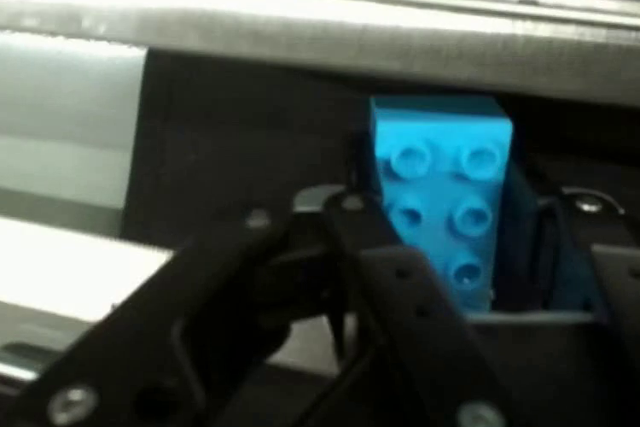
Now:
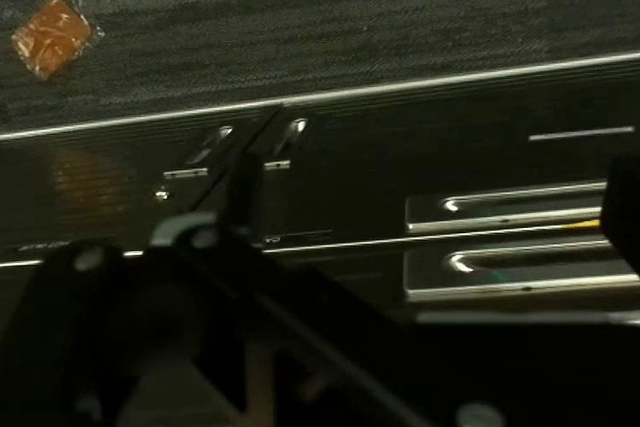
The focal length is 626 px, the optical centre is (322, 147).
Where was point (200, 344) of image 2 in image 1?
on the gripper
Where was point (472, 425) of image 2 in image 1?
on the gripper
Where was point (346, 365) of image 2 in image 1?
on the gripper
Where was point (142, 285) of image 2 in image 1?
on the gripper
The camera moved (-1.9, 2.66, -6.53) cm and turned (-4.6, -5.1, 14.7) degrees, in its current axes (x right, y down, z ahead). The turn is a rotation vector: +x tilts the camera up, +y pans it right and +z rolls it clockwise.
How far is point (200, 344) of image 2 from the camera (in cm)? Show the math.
In image 1: it moves with the camera, so can't triangulate
Depth ≈ 11.6 cm
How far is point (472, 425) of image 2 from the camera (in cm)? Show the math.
In image 1: it moves with the camera, so can't triangulate
Depth ≈ 6.6 cm
